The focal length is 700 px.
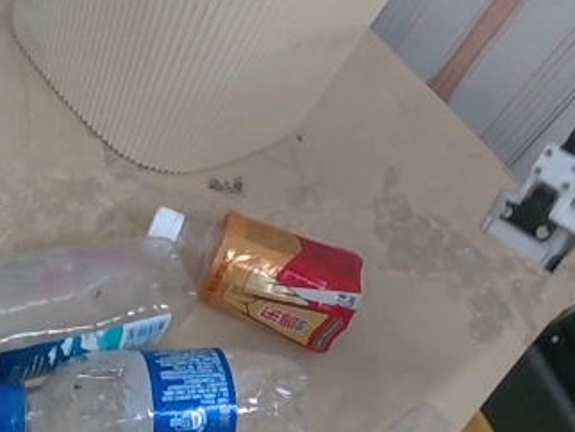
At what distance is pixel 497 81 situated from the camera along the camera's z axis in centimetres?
76.2

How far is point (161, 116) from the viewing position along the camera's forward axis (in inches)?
17.07

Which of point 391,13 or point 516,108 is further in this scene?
point 391,13

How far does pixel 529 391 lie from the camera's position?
0.28 m

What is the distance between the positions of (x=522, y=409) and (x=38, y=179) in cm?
31.4

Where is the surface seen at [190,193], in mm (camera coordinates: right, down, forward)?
(-68, -15, 487)

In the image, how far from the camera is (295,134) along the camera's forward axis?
0.58 metres

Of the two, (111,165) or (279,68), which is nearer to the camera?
(279,68)

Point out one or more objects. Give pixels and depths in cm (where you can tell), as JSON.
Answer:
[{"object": "red-labelled bottle", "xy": [288, 286], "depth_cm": 40.0}, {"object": "blue-labelled bottle", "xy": [174, 409], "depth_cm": 31.6}, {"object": "white-capped clear bottle", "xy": [66, 302]}]

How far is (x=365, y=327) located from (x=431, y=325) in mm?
60

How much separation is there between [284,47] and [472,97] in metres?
0.44

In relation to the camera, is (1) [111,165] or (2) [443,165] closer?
(1) [111,165]

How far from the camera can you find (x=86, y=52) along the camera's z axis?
0.43 metres

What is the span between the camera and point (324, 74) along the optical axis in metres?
0.50

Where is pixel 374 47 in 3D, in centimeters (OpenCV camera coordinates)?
(9.1, -17.6, 74.0)

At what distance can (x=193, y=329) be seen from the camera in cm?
41.3

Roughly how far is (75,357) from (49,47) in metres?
0.23

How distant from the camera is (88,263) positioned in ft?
1.16
